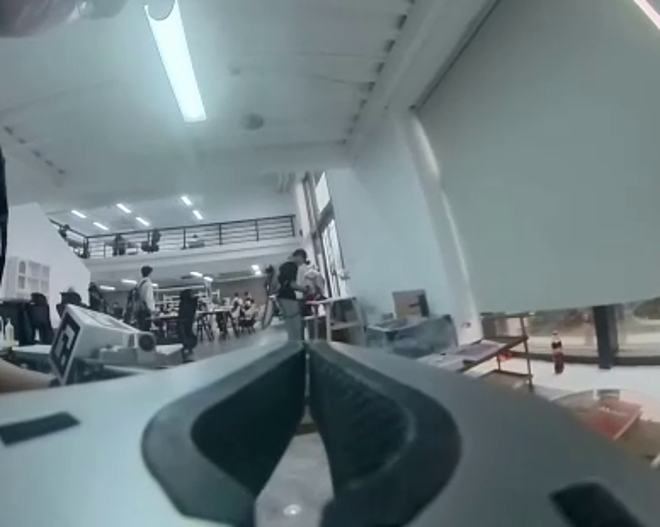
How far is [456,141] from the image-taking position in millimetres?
1707

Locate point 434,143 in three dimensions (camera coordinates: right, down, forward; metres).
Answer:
(0.897, -0.976, 1.934)

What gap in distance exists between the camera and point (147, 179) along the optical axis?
242.8 centimetres

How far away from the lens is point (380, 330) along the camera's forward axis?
5.977 ft

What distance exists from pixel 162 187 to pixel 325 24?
238.0cm

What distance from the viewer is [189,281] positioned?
3.760 meters

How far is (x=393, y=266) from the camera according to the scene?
2.577 m

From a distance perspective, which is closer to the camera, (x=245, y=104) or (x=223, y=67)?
(x=223, y=67)

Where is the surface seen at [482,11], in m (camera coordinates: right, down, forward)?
(1.034, -1.548, 1.041)

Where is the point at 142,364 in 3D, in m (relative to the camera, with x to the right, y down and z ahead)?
(-0.176, 0.104, 0.209)

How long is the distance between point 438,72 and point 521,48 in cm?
75.6

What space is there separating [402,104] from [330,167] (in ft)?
3.816

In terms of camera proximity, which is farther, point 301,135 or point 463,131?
point 301,135

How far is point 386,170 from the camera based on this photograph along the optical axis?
92.98 inches

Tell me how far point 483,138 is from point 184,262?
4165 millimetres

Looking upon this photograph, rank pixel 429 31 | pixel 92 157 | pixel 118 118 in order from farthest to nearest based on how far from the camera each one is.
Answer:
pixel 92 157, pixel 118 118, pixel 429 31

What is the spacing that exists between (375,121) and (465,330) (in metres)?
2.047

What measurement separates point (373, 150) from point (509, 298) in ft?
6.190

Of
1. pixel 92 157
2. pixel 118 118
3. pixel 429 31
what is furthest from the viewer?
pixel 92 157

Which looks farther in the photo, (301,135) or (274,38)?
(301,135)

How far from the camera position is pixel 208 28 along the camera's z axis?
1151 mm

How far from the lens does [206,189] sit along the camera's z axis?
2593 mm

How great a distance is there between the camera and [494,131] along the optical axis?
1.373 metres
